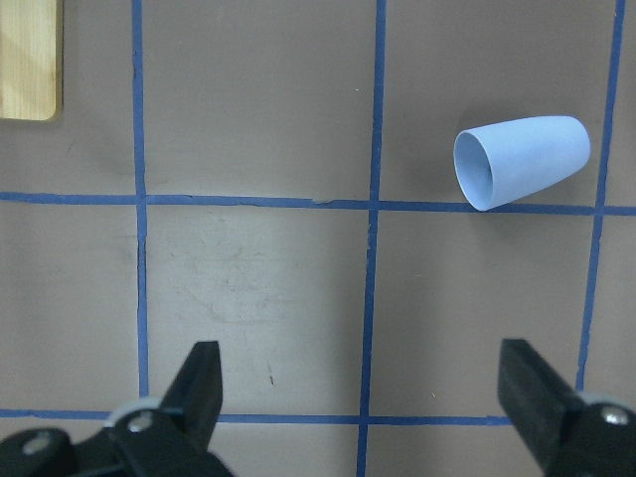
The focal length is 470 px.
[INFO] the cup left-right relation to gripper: right
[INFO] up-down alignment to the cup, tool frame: 0.053 meters up
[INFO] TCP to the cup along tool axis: 0.267 meters
